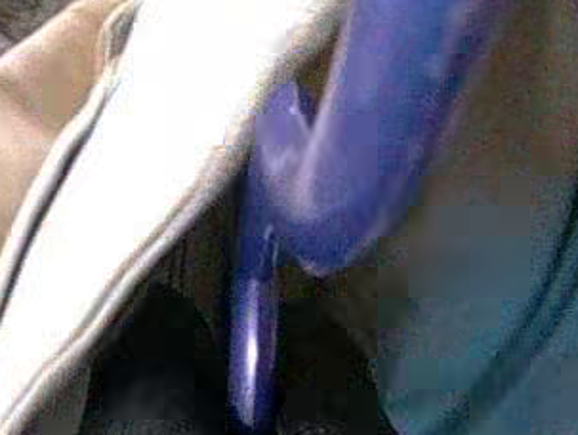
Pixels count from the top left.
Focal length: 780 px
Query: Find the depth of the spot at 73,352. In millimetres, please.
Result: 69 mm.
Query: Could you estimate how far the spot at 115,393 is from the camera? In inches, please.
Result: 2.6 in.
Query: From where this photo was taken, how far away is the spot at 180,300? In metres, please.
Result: 0.076 m.
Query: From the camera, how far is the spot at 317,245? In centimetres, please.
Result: 6.1 cm.
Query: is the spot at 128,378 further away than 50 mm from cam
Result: Yes.
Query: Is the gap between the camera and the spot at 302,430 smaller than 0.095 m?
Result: Yes.
